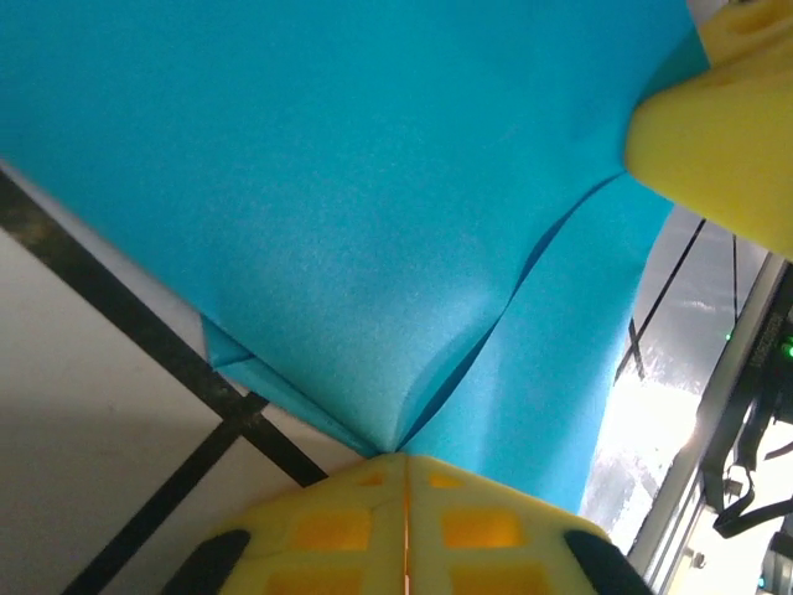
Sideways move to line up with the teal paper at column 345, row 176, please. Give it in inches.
left 0.3

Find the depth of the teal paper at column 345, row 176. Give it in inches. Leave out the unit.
2.7

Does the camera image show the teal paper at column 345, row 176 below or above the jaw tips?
above

